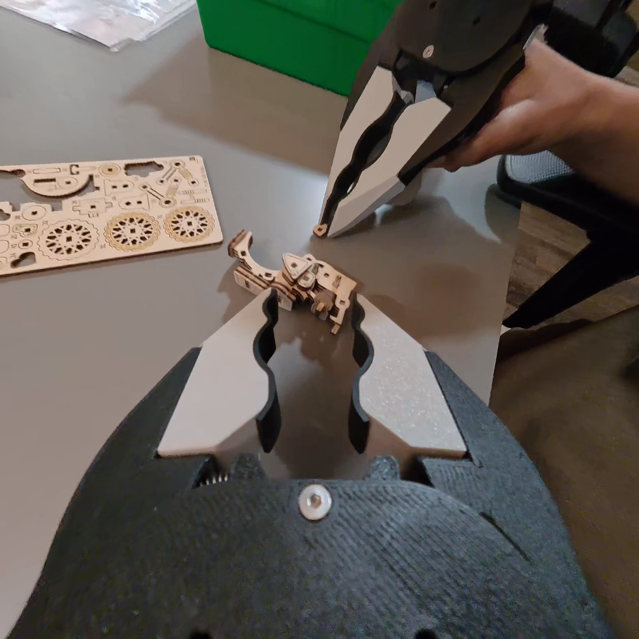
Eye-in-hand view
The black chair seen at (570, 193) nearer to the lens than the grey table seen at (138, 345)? No.
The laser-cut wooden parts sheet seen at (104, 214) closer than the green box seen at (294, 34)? Yes.
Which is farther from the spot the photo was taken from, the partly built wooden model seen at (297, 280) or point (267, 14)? point (267, 14)
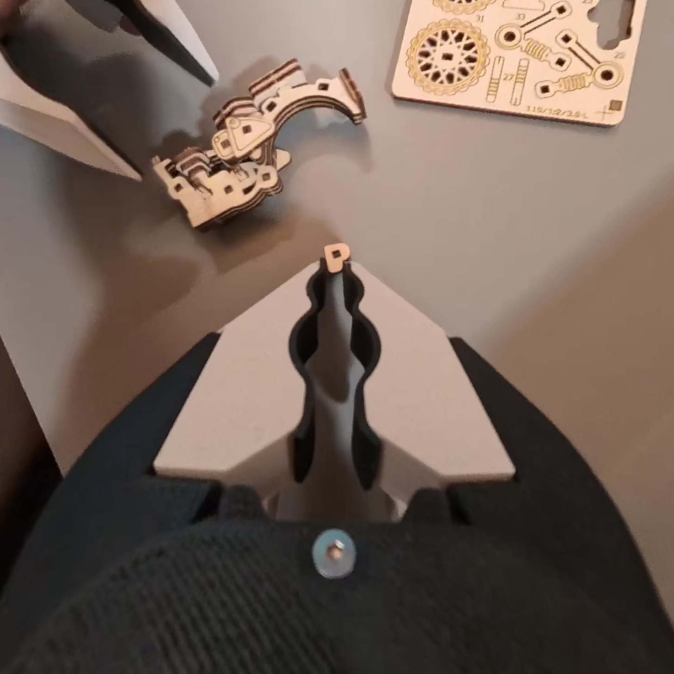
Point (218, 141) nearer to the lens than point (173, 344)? Yes.
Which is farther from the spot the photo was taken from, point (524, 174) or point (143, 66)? point (143, 66)
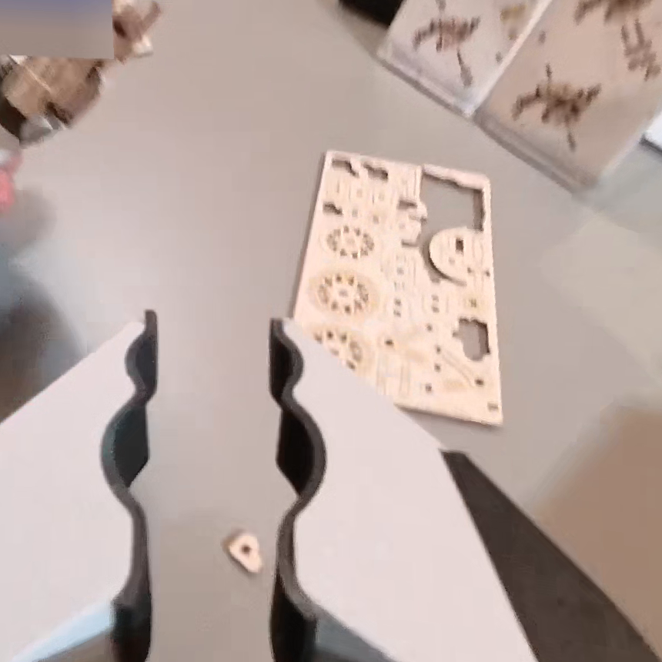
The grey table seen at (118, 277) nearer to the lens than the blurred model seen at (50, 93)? No.
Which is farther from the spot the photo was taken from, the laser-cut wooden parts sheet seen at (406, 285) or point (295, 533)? laser-cut wooden parts sheet seen at (406, 285)
